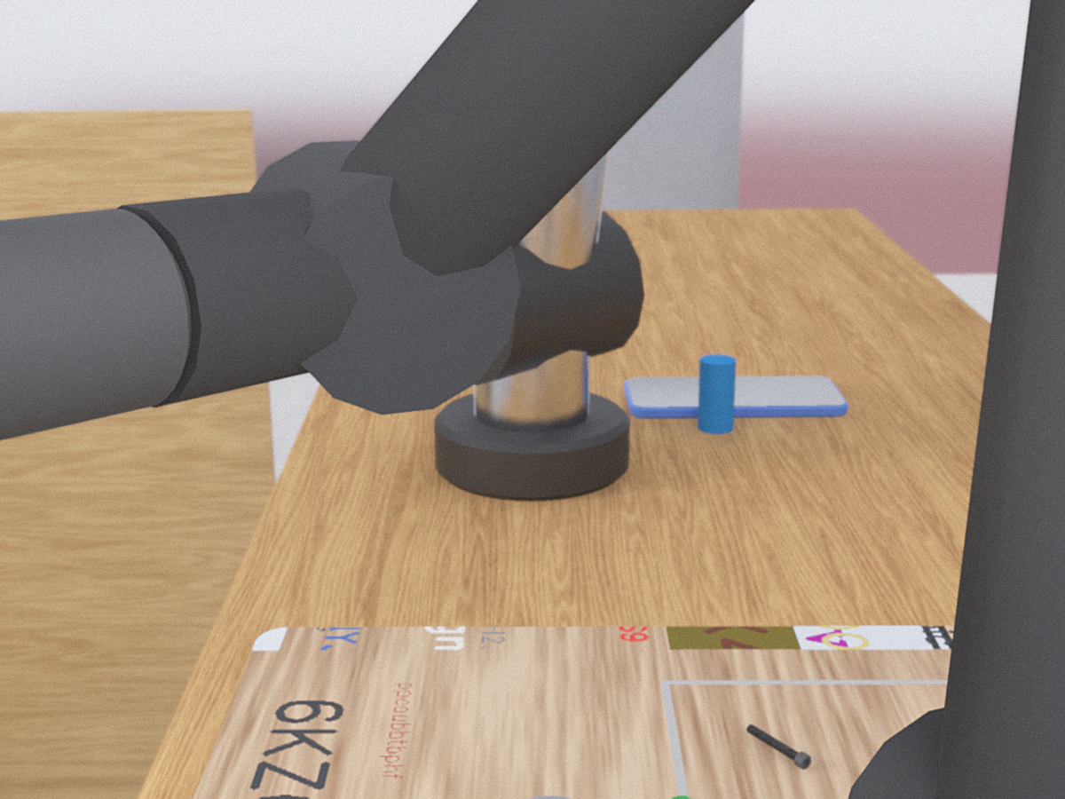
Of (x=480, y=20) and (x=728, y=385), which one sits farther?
(x=728, y=385)

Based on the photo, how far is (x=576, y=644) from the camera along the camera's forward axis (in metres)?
0.676

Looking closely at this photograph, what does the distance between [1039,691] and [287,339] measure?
17.7 cm

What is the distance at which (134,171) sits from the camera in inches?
56.55

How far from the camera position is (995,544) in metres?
0.290

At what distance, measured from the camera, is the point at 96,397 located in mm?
298

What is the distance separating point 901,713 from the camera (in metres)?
0.616

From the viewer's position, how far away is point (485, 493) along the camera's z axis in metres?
0.848

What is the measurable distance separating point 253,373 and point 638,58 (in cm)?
11.1

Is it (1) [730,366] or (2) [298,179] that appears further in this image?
(1) [730,366]

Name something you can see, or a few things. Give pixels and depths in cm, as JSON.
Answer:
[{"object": "phone", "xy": [747, 398], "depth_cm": 100.3}]

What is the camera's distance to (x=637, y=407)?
98.7 centimetres

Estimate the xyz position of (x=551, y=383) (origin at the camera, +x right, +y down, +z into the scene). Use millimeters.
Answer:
(11, -10, 849)

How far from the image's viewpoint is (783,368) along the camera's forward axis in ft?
3.600

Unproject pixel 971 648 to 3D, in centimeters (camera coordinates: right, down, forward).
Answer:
(9.1, 5.1, 30.1)

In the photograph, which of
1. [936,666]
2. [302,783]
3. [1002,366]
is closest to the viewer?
[1002,366]

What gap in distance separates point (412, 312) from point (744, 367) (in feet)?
2.543

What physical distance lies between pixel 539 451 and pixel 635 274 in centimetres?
12.0
